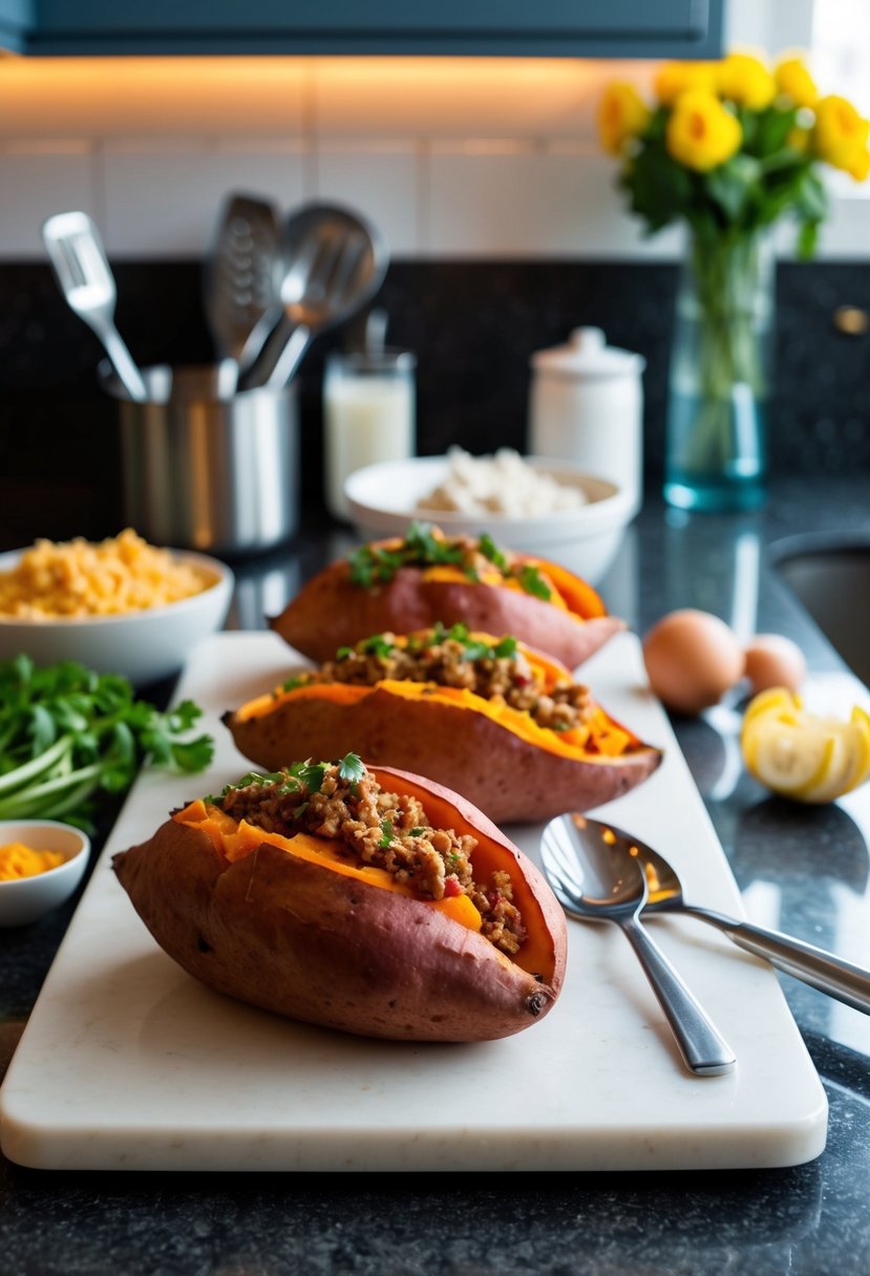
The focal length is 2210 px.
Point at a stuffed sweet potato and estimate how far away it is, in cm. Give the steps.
Position in the image: (354, 904)
Edges: (120, 854), (564, 953)
Apparent size = sqrt((564 - 120)^2 + (953 - 854)^2) = 455 px
True size: about 16.4 cm
Distance = focal length * true size / apparent size = 2210 * 16.4 / 455 = 79.7 cm
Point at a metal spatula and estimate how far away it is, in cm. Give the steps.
Position in the image: (241, 283)
Edges: (229, 396), (249, 196)
Apparent size = sqrt((249 - 229)^2 + (396 - 196)^2) = 201 px
True size: about 13.3 cm
Distance = focal length * true size / apparent size = 2210 * 13.3 / 201 = 146.2 cm
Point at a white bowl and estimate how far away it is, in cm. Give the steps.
Position in the image: (536, 533)
Edges: (344, 490), (622, 531)
Apparent size = sqrt((622 - 344)^2 + (531 - 490)^2) = 281 px
True size: about 15.6 cm
Distance = focal length * true size / apparent size = 2210 * 15.6 / 281 = 122.7 cm
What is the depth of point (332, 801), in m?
0.811
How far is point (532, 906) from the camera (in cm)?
80.7
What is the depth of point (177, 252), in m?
1.533
